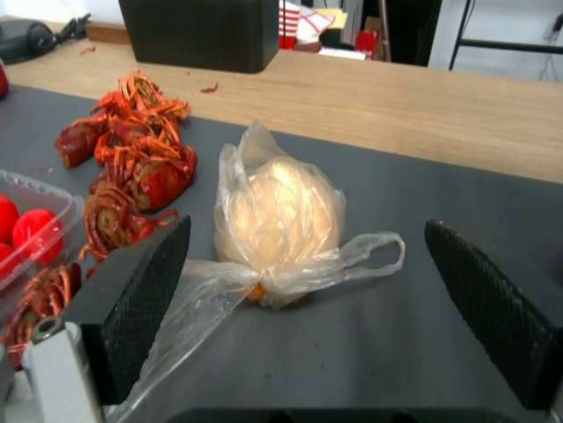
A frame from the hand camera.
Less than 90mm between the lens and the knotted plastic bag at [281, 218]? No
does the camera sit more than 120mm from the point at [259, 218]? Yes
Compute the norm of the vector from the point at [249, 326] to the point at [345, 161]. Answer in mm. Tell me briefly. Straight-line distance, the point at [249, 326] to the point at [345, 161]: 162mm.
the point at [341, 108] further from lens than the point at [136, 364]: Yes
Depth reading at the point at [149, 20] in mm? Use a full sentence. The depth of the point at [149, 20] is 425mm.
